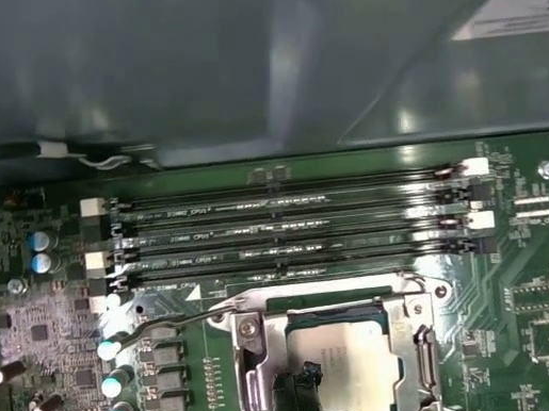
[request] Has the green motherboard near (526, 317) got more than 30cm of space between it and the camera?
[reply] no
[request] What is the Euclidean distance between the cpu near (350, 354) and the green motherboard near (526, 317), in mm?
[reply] Roughly 80mm in a straight line.
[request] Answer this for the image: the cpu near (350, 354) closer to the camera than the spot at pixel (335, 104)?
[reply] no
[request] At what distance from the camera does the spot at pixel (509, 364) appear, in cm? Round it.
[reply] Estimated at 18cm.
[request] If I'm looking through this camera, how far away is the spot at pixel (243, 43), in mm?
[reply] It's 76mm away.
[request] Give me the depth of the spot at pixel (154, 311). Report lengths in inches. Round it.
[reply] The depth is 7in.
